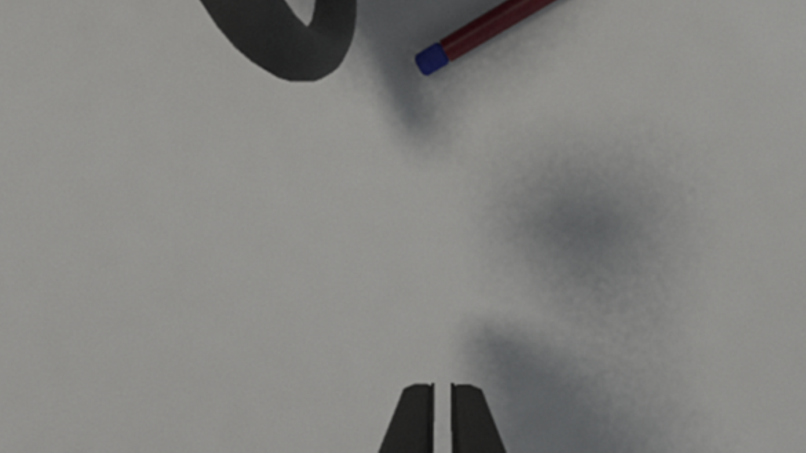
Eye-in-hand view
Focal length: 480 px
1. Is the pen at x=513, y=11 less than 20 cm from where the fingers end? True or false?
True.
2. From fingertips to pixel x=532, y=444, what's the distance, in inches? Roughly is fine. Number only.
4
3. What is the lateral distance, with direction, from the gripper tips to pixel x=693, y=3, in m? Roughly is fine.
0.07 right
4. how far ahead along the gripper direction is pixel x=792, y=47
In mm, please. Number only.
67
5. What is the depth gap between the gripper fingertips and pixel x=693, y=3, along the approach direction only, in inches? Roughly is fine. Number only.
3
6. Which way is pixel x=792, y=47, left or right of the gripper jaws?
right
